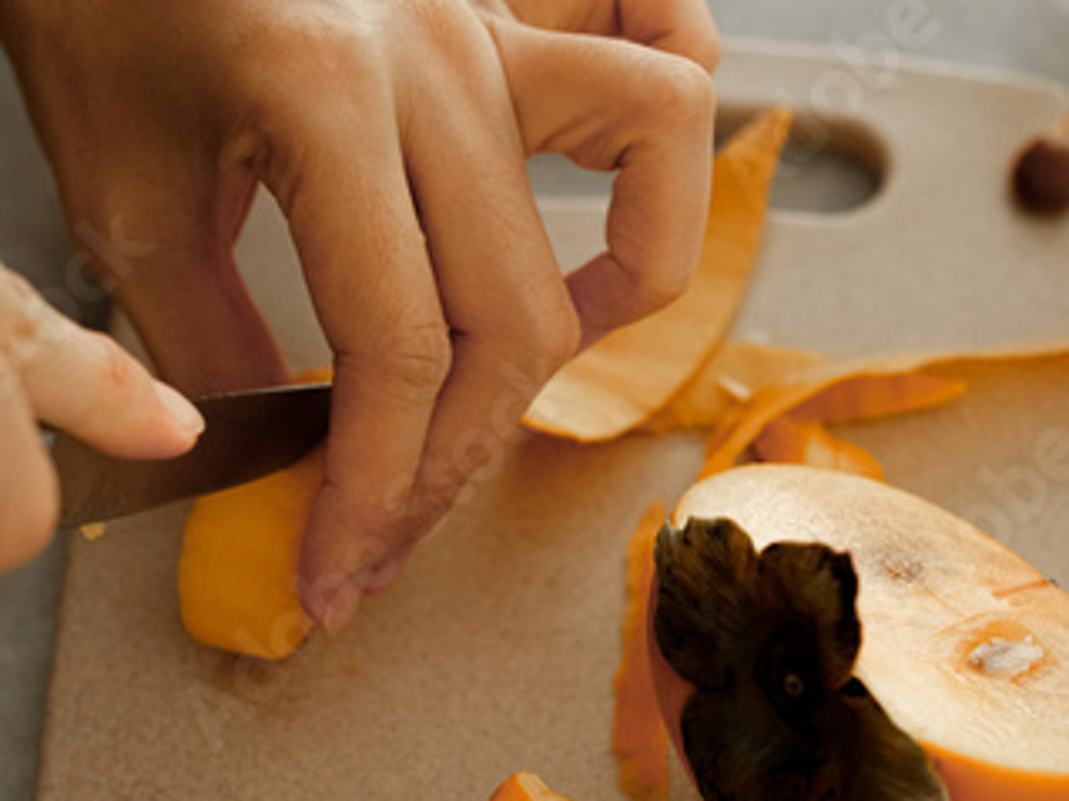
1. Depth estimate for the small brown object, please. [metres] Number only.
0.394
2. camera to the persimmon peel @ (685,320) longer than camera to the knife? (yes/no)
Yes
3. Is the surface at (336,175) less than 0.15 meters out from the lens? (yes/no)
No
4. Judging from the image, how far is the persimmon @ (886,695) from the knife @ (199,467), in metres? Number only.
0.103
5. Check: the persimmon @ (886,695) nearer than 0.2 meters to camera? (yes/no)
No
6. Depth to the surface at (802,641), please. [metres] Number only.
0.284
7. How far away does the surface at (95,712) sit from the point where this was shot, in metres? Number only.
0.337
